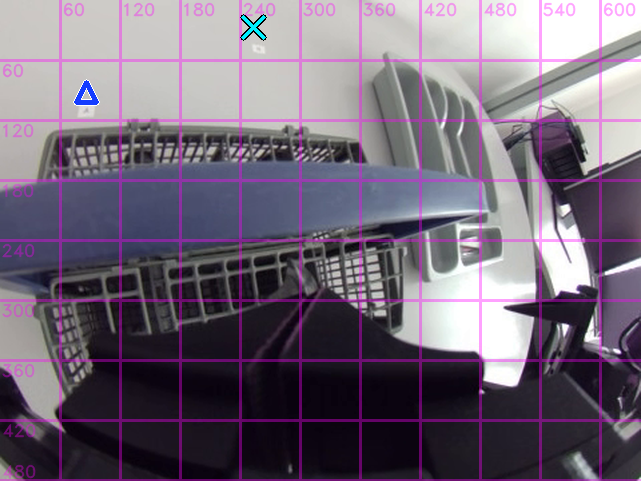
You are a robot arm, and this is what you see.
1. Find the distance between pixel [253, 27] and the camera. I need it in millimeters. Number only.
339
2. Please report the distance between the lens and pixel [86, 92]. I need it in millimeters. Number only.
208
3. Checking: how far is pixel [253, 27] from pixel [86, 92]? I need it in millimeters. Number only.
246
